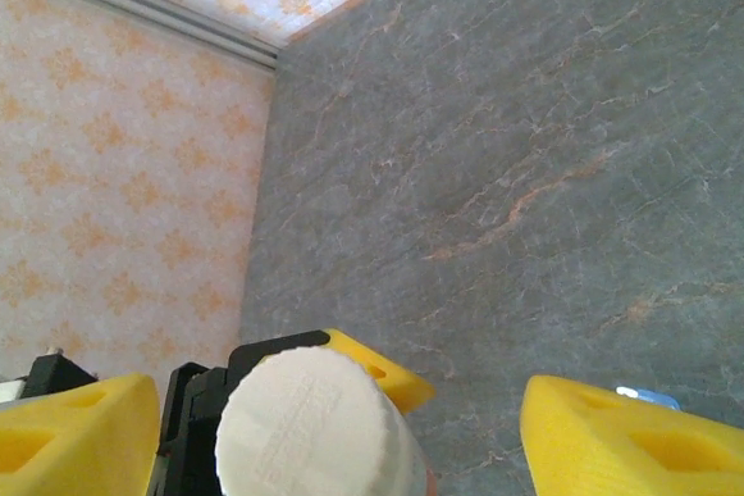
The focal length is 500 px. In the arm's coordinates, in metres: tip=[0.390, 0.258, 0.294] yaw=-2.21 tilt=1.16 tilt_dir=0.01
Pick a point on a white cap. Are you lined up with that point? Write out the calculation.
White cap: pixel (306, 451)
Going straight down, the gripper lands: right of the picture
Error right in the picture ≈ -0.020 m
Error up in the picture ≈ -0.011 m
Picture right, in the arm's axes = (cos(yaw), sin(yaw)) = (cos(-2.21), sin(-2.21)) = (-0.597, -0.803)
Picture up, in the arm's axes = (-sin(yaw), cos(yaw)) = (0.803, -0.597)
Move = error right × picture right + error up × picture up = -0.020 × (-0.597, -0.803) + (-0.011) × (0.803, -0.597) = (0.003, 0.023) m
New position = tip + move = (0.390, 0.258) + (0.003, 0.023) = (0.393, 0.281) m
Length of the move = √(0.003² + 0.023²) = 0.023 m
Lined up (within 0.02 m)? 0.023 ≥ 0.02, so no
